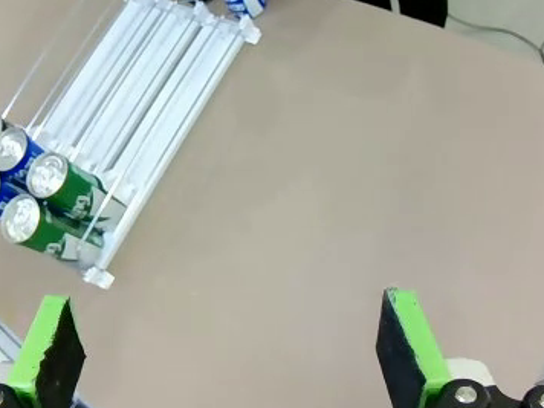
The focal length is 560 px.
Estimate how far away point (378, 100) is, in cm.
62.9
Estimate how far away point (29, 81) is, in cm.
82.4
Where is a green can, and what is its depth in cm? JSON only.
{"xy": [28, 223], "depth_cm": 54.0}
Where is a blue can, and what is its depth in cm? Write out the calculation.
Pixel: (14, 153)
Endpoints: (3, 175), (26, 133)
Apparent size = sqrt((26 - 3)^2 + (175 - 133)^2) = 48 px
Physical size: about 5.3 cm
Distance = focal length * physical size / apparent size = 560 * 5.3 / 48 = 61.8 cm
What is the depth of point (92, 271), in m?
0.629
